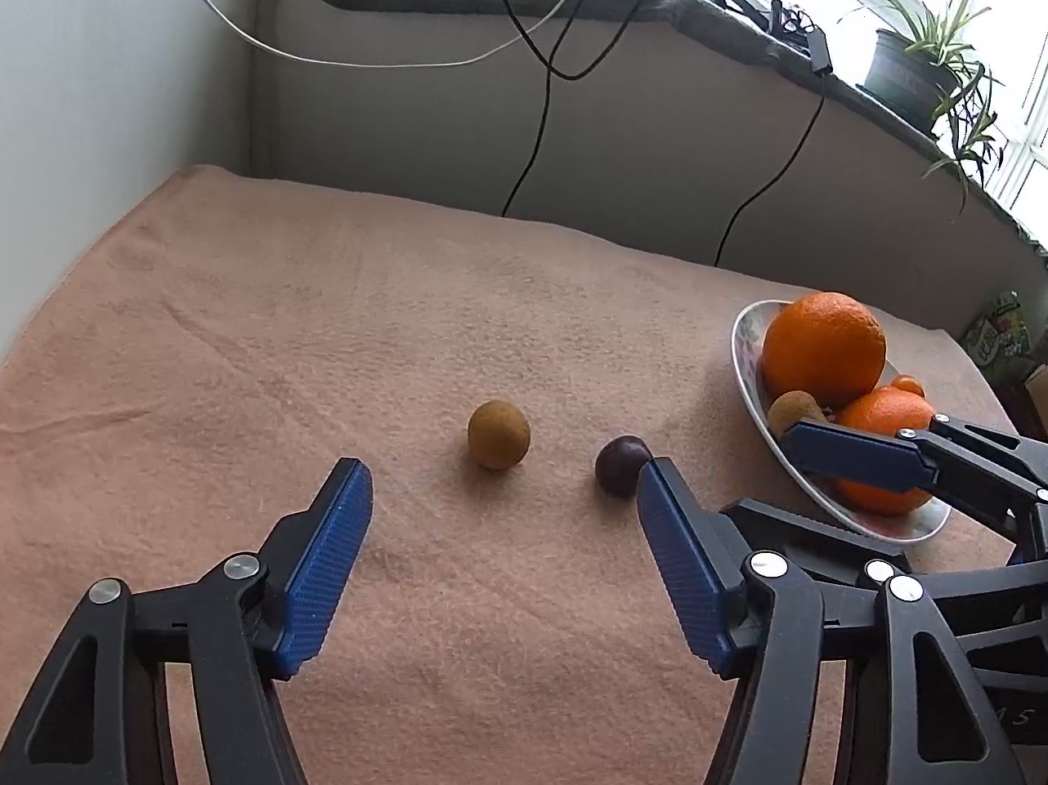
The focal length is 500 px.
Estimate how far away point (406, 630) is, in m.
0.135
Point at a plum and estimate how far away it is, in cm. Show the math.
Position in the image: (622, 465)
Edge pixels: (607, 494), (634, 435)
Span in pixels = sqrt((634 - 607)^2 + (494 - 435)^2) = 65 px
Real span ≈ 2.6 cm
Distance from the camera = focal length * real span / span in pixels = 500 * 2.6 / 65 = 20.0 cm
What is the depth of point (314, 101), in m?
0.404
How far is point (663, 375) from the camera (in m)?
0.259
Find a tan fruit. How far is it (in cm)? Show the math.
Position in the image: (499, 434)
Edge pixels: (499, 399), (499, 472)
Span in pixels = 472 - 399 = 73 px
Real span ≈ 2.8 cm
Distance from the camera = focal length * real span / span in pixels = 500 * 2.8 / 73 = 19.2 cm
